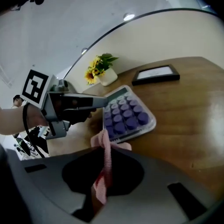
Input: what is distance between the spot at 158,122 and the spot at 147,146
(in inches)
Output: 1.9 inches.
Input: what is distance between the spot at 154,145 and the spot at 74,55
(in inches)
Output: 227.1 inches.
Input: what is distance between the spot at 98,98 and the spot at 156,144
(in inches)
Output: 5.6 inches.
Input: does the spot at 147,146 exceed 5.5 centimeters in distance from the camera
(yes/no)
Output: Yes.
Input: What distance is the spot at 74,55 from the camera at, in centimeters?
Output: 330.9 centimeters.
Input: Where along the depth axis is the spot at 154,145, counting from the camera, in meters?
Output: 0.086 meters.
